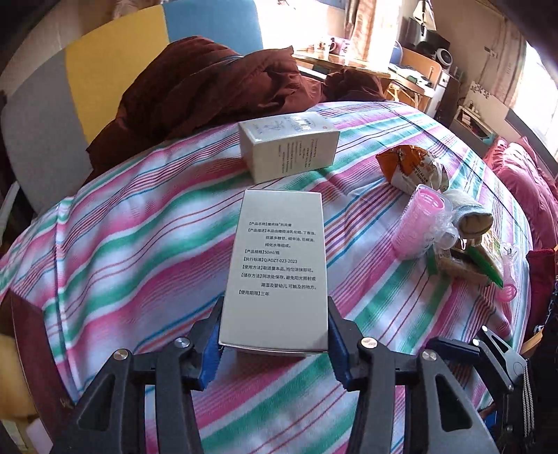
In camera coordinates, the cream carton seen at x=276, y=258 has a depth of 108 mm.
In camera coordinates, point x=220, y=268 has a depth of 161 mm.
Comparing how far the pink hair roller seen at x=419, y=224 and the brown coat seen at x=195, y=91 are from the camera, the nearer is the pink hair roller.
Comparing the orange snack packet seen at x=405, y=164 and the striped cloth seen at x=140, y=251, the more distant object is the orange snack packet.
